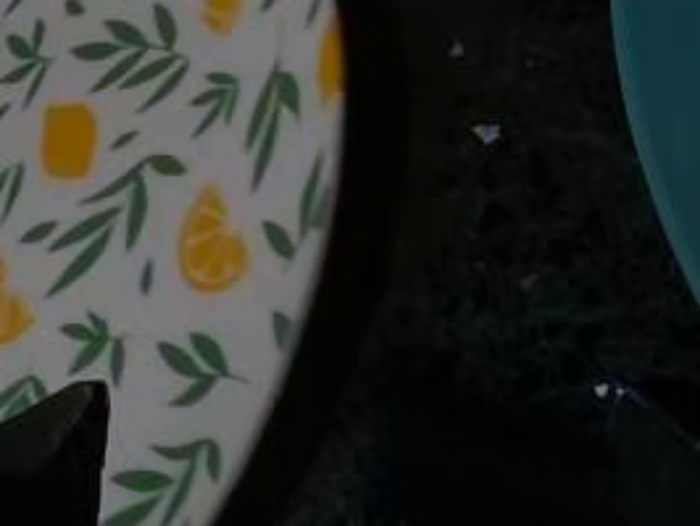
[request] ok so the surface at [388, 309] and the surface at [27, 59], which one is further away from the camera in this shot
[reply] the surface at [27, 59]
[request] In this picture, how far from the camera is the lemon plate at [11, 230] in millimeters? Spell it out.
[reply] two hundred six millimetres
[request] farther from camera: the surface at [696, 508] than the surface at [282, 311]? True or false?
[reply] false
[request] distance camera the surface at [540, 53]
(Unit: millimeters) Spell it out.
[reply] one hundred forty-seven millimetres
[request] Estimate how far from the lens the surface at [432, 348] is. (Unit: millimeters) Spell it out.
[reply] one hundred forty-two millimetres
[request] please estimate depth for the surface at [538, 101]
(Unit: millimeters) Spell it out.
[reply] one hundred forty-five millimetres
